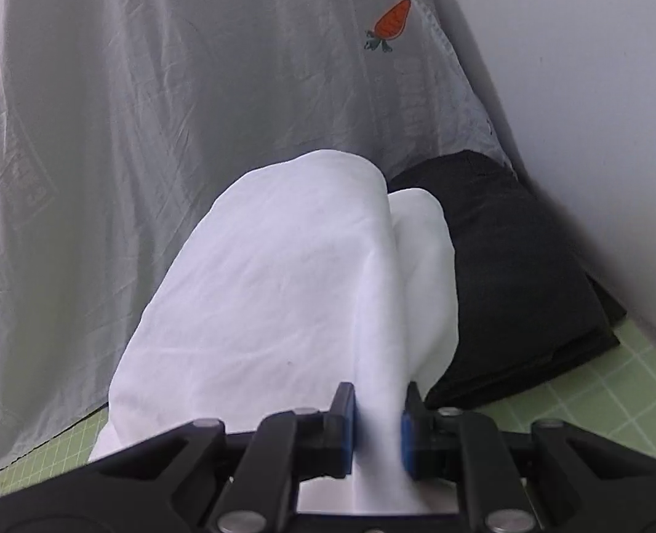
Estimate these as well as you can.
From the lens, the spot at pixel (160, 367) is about 188 mm away.
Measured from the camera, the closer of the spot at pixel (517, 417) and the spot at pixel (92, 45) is the spot at pixel (517, 417).
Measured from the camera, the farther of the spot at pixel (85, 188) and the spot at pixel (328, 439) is the spot at pixel (85, 188).
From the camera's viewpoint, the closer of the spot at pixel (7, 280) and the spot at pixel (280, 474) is the spot at pixel (280, 474).
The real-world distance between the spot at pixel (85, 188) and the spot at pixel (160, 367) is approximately 395 mm.
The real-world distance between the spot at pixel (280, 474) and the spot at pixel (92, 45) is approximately 487 mm.
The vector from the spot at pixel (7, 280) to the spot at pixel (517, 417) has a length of 642 mm.
